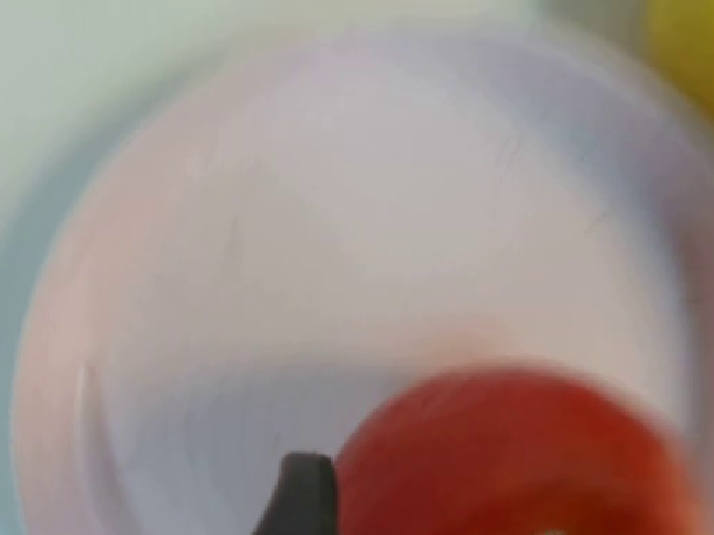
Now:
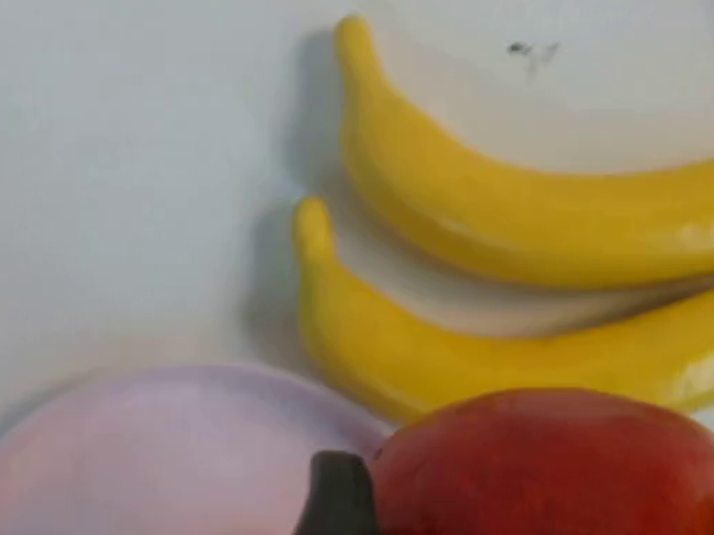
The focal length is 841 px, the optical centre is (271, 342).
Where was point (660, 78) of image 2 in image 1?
out of view
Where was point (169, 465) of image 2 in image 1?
[372, 171]
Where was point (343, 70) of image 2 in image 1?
out of view
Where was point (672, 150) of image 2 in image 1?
out of view
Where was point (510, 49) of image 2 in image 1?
out of view
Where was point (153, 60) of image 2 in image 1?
out of view
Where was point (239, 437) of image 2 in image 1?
[486, 146]
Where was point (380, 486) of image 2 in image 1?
on the gripper
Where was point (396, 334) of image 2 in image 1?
out of view
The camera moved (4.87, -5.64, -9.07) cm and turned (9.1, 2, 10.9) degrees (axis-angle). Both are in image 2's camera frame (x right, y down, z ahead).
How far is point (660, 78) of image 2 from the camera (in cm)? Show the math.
In image 1: out of view, so can't triangulate
Estimated depth ≈ 28.5 cm
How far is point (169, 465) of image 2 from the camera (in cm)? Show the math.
In image 1: (372, 171)
Lens distortion: small
With the camera's turn undone = (372, 171) rotated by (-9.1, -2, -10.9) degrees = (320, 294)
Parallax in y = 294 - 465 = -171 px
Pixels from centre = 294 - 342 = -48 px
Depth = (focal length · move down - pixels from centre · move ahead) / parallax = (841 · (-5.64) - (-48) · (-9.07)) / (-171) = (-4743.24 - 435.36) / (-171) = -5178.6 / (-171) = 30.3 cm
